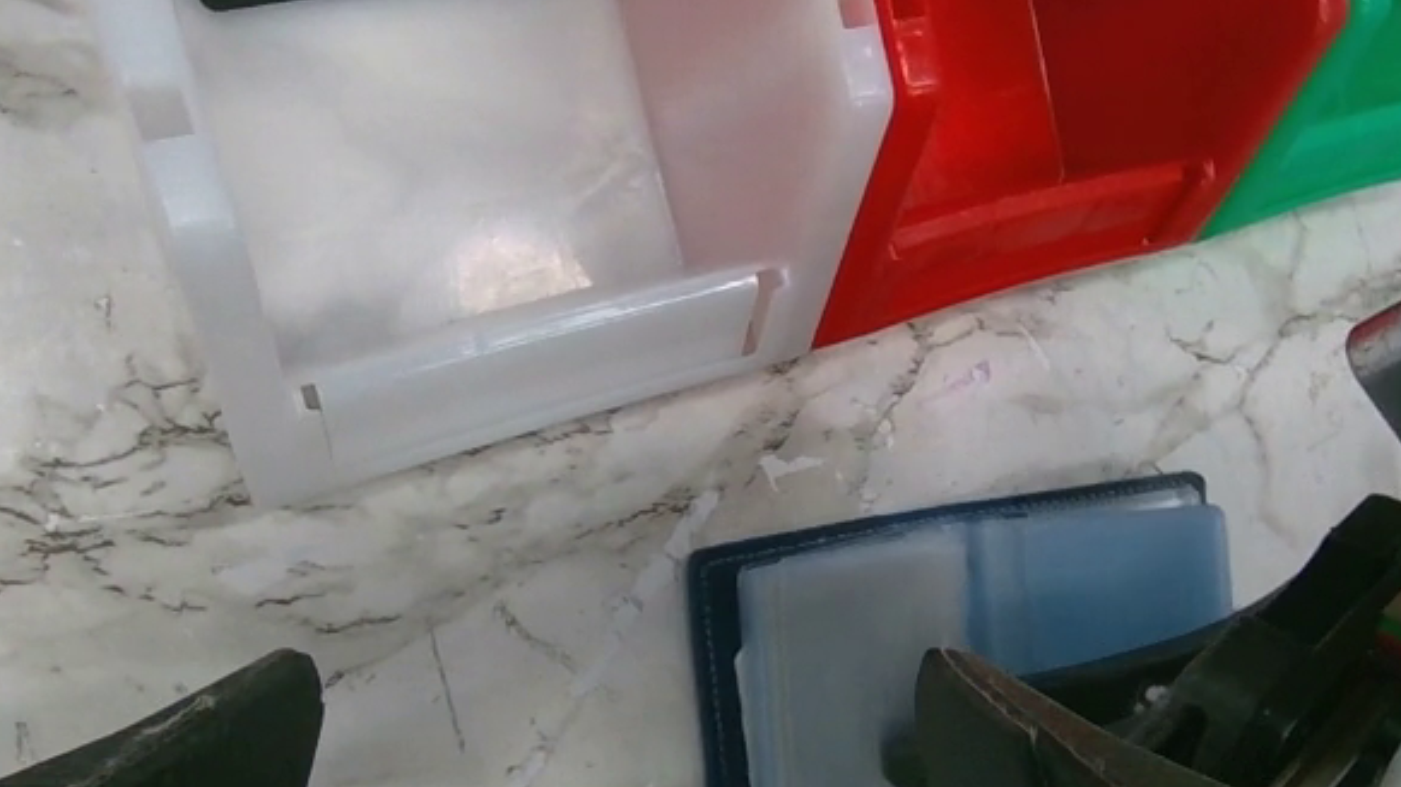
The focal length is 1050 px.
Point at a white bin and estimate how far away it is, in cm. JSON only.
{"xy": [509, 174], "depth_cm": 23.1}
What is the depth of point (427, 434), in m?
0.198
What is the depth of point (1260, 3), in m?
0.227
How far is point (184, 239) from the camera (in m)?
0.142
